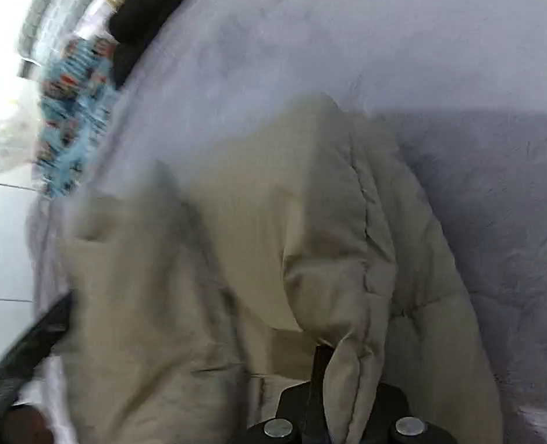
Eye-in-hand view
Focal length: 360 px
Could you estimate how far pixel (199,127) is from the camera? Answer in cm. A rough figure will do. 33
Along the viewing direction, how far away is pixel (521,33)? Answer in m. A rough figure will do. 0.13
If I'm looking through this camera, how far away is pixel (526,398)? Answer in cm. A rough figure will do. 11
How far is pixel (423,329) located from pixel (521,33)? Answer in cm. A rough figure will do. 15
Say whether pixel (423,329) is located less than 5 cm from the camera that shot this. No
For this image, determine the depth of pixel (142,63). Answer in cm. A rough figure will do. 53
